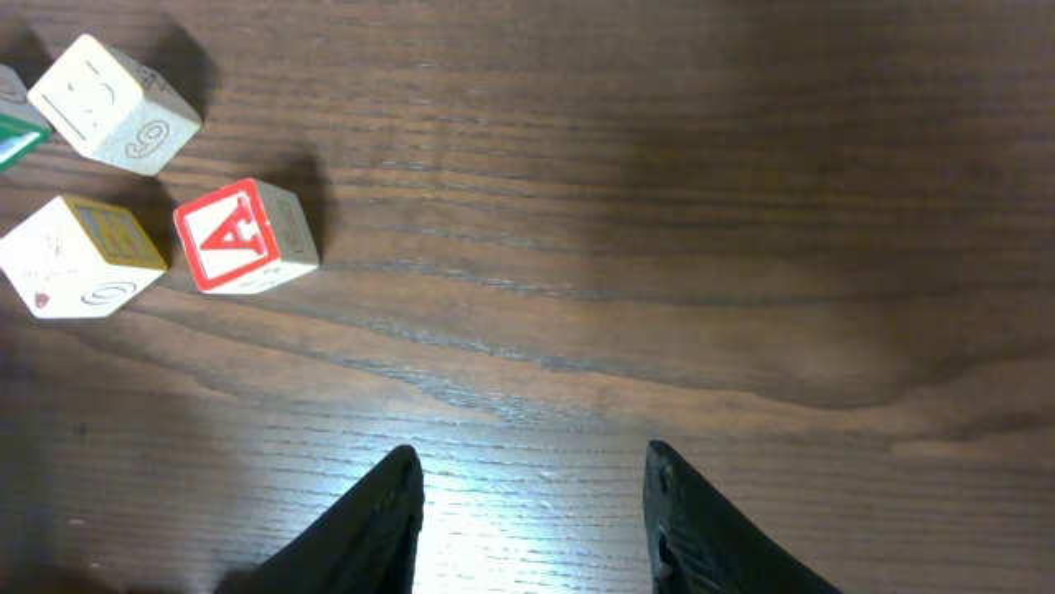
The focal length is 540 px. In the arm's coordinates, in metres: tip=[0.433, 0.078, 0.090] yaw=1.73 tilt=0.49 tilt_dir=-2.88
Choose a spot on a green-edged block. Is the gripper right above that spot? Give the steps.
Green-edged block: pixel (23, 134)
Spot straight below the gripper: (538, 407)
Error right in the picture: about -0.194 m
Error up in the picture: about 0.099 m
Picture right, in the arm's axes = (cos(yaw), sin(yaw)) = (cos(1.73), sin(1.73)) = (-0.159, 0.987)
Picture up, in the arm's axes = (-sin(yaw), cos(yaw)) = (-0.987, -0.159)
Move = error right * picture right + error up * picture up = -0.194 * (-0.159, 0.987) + 0.099 * (-0.987, -0.159) = (-0.067, -0.207) m
Goal = tip + move = (0.433, 0.078) + (-0.067, -0.207) = (0.366, -0.129) m
Distance to move = sqrt((-0.067)^2 + (-0.207)^2) = 0.218 m
Lined up (within 0.02 m)? 0.218 >= 0.02, so no
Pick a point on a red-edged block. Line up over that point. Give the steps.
Red-edged block: pixel (239, 225)
Spot straight below the gripper: (538, 407)
Error right in the picture: about -0.095 m
Error up in the picture: about 0.061 m
Picture right, in the arm's axes = (cos(yaw), sin(yaw)) = (cos(1.73), sin(1.73)) = (-0.159, 0.987)
Picture up, in the arm's axes = (-sin(yaw), cos(yaw)) = (-0.987, -0.159)
Move = error right * picture right + error up * picture up = -0.095 * (-0.159, 0.987) + 0.061 * (-0.987, -0.159) = (-0.045, -0.103) m
Goal = tip + move = (0.433, 0.078) + (-0.045, -0.103) = (0.388, -0.025) m
Distance to move = sqrt((-0.045)^2 + (-0.103)^2) = 0.112 m
Lined up already (within 0.02 m)? 0.112 >= 0.02, so no
